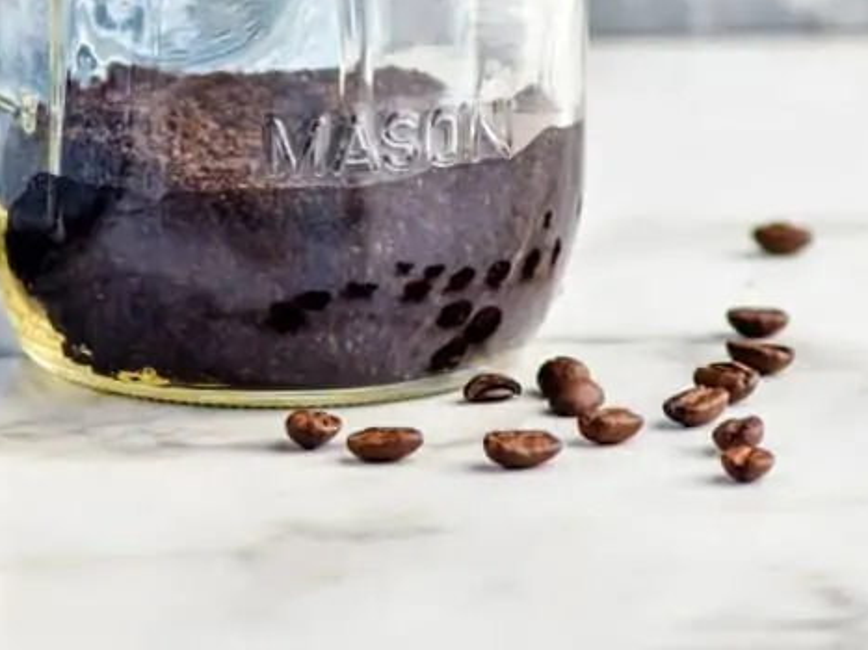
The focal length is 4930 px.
what length is the wet coffee ground near (279, 247)

0.083m

